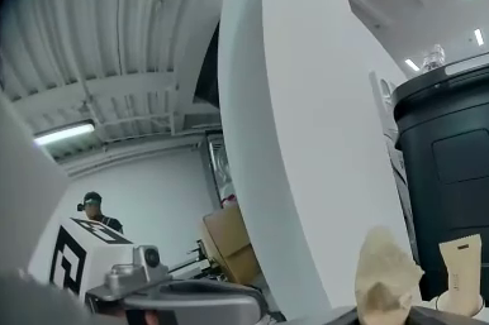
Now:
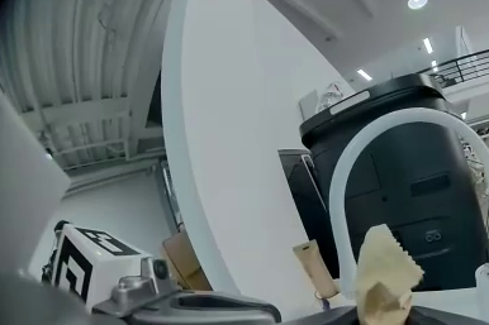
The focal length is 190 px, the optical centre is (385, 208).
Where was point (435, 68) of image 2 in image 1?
hidden
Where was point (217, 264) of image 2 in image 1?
[289, 261]
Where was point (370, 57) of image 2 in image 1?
[420, 47]
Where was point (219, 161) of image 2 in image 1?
[310, 103]
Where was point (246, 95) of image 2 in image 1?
[341, 35]
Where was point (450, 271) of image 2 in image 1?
out of view
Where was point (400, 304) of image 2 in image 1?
on the gripper
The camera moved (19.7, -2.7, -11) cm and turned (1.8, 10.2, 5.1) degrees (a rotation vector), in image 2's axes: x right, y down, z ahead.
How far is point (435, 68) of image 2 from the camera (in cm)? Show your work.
Match in image 1: hidden, so can't triangulate
Depth ≈ 483.0 cm
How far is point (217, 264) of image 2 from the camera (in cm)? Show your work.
Match in image 1: (289, 261)
Lens distortion: too large to triangulate
Depth ≈ 33.0 cm
